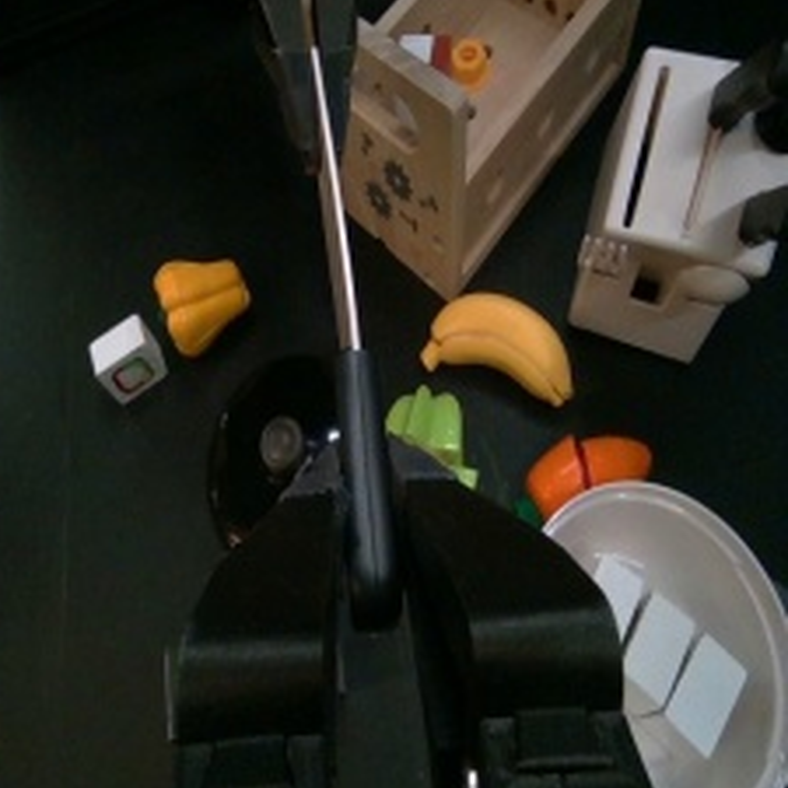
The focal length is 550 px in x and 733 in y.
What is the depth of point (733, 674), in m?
0.261
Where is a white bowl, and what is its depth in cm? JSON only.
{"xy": [677, 551], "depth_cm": 29.1}
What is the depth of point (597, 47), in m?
0.387
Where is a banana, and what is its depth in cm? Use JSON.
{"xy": [499, 334], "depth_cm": 35.5}
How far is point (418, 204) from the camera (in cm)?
36.5
